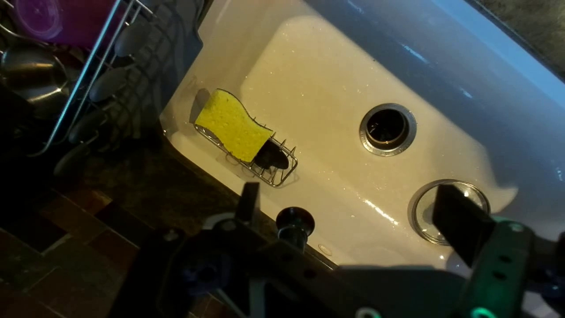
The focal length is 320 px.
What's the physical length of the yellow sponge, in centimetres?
11.4 cm

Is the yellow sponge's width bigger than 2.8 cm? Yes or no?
yes

